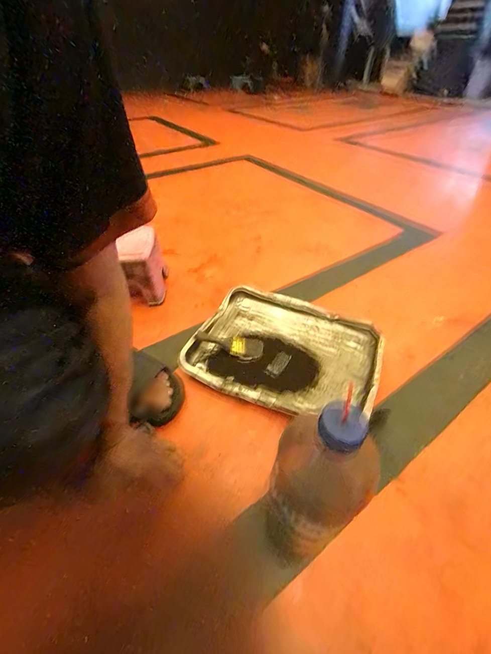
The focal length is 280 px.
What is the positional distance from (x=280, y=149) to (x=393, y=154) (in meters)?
0.841

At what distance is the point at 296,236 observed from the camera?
104.6 centimetres

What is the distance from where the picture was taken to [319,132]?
2.115 m

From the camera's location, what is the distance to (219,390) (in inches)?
21.35

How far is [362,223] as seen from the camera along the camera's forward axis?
3.624ft

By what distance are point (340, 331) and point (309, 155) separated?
6.373ft

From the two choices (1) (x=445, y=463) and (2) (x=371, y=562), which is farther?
(1) (x=445, y=463)

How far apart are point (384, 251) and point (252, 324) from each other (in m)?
0.707

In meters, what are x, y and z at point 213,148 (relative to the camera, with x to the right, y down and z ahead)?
(-0.231, -1.292, 2.020)

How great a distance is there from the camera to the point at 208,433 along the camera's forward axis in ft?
1.676

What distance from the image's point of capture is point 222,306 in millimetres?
707

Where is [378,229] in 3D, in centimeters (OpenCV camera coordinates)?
(50.4, -37.0, 105.8)

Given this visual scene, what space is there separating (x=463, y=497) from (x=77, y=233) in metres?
0.621

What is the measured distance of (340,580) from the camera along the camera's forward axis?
1.246 feet

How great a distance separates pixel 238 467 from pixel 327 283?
0.913 m

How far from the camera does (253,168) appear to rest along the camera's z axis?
5.230 feet

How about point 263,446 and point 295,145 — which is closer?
point 263,446

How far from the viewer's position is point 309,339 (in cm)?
66.3

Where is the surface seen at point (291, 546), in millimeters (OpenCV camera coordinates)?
(67, 323, 410)

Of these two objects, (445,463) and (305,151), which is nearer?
(445,463)

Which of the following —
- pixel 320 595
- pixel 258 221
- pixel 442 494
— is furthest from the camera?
pixel 258 221

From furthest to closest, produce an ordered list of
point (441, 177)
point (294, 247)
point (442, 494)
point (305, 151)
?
point (305, 151) → point (441, 177) → point (294, 247) → point (442, 494)

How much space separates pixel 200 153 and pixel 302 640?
2.356 m
